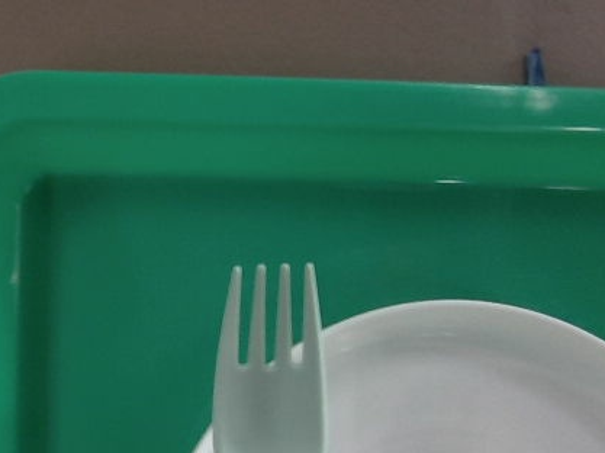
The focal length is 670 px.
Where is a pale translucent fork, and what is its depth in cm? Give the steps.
Position in the image: (269, 404)
Edge pixels: (213, 428), (325, 428)
Span in the image = 325 − 213 = 112 px
Physical span ≈ 2.5 cm
Depth = focal length × physical span ÷ span in the image = 670 × 2.5 ÷ 112 = 15.0 cm
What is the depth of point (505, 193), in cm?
23.1
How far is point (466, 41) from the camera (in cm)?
24.0
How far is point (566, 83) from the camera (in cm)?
23.9
